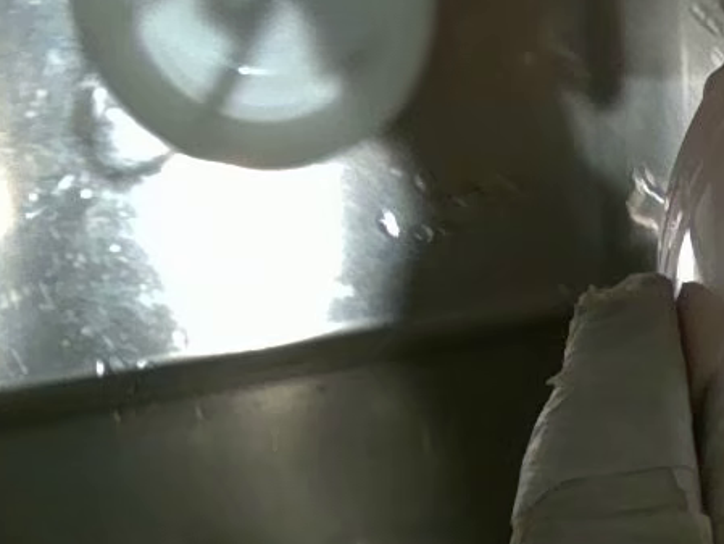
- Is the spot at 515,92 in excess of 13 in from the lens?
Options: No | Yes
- Yes
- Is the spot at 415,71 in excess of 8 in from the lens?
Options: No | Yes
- Yes
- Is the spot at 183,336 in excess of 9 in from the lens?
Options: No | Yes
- Yes
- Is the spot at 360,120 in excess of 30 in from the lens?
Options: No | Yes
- No
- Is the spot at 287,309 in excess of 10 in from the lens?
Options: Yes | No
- Yes
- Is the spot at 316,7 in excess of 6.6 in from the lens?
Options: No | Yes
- Yes
